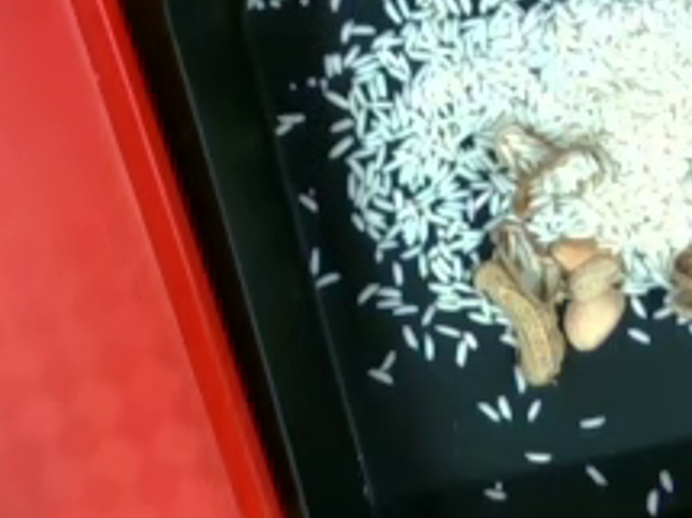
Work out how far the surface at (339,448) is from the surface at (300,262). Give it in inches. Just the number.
2.0
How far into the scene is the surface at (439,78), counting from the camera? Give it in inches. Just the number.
10.5
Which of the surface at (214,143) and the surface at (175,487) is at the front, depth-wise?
surface at (214,143)
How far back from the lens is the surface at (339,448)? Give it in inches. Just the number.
10.8
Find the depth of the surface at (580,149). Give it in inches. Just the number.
10.2
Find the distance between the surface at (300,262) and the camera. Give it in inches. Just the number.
10.8
